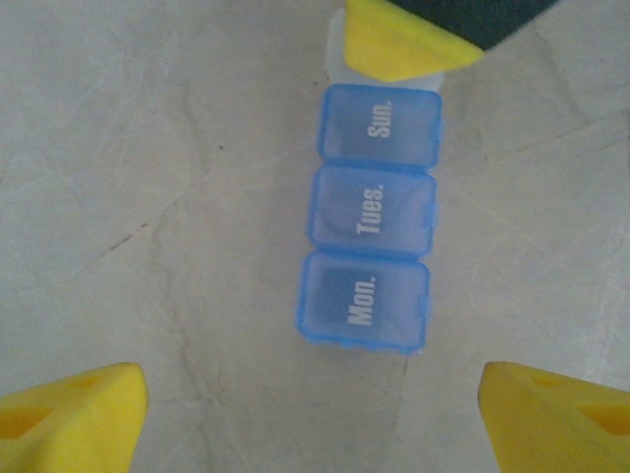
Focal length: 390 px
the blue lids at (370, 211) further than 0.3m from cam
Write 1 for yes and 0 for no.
0
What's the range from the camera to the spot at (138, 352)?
about 14.2cm
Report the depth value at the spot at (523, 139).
about 14.6cm
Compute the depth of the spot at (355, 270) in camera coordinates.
about 12.1cm
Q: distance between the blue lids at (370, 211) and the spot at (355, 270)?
about 1.9cm
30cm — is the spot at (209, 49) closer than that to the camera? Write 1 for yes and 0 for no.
1
